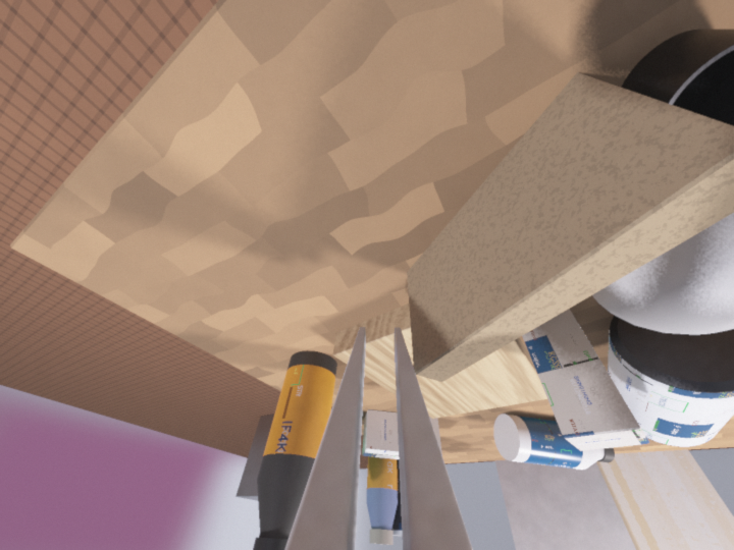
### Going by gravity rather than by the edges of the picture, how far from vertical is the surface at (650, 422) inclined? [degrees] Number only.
48

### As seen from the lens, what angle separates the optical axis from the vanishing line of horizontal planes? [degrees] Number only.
45

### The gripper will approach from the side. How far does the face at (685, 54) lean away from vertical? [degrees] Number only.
1

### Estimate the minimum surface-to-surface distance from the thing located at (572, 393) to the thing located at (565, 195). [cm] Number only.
8.3

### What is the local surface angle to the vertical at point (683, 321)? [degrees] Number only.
67

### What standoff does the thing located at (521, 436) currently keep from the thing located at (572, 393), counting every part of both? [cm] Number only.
17.3

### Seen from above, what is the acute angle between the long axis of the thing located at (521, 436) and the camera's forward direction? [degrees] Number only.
81

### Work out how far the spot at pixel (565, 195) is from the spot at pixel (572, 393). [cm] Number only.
13.5

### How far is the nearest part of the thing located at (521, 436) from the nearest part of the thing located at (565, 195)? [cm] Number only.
26.9

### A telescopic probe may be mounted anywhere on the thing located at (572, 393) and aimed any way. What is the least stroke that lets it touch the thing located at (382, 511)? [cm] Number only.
28.2

